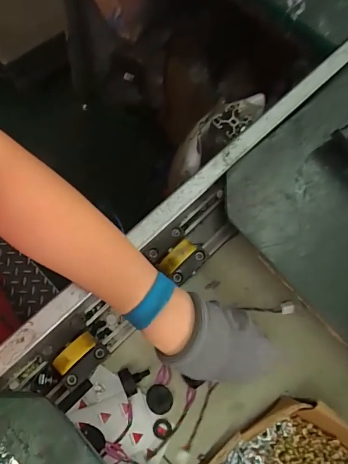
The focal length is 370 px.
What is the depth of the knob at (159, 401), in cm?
39.8
